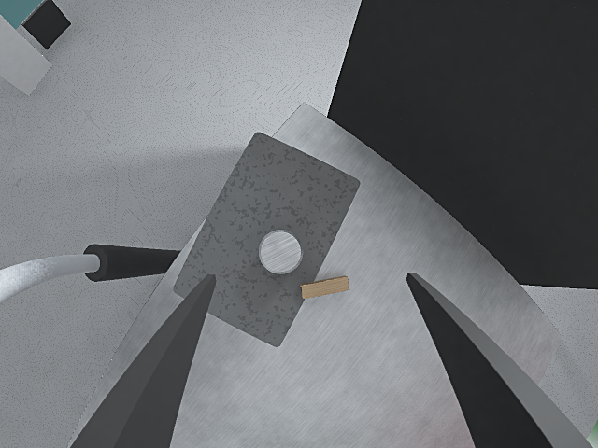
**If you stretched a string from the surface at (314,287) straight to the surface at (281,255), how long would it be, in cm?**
About 12.0cm

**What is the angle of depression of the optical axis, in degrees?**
About 83 deg

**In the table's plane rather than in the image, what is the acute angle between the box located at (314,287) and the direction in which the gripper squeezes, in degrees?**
About 10 deg

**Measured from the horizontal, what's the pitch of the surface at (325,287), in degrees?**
About 0 deg

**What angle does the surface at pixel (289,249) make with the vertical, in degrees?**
About 90 deg

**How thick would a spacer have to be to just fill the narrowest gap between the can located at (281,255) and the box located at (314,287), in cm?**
About 3.7cm

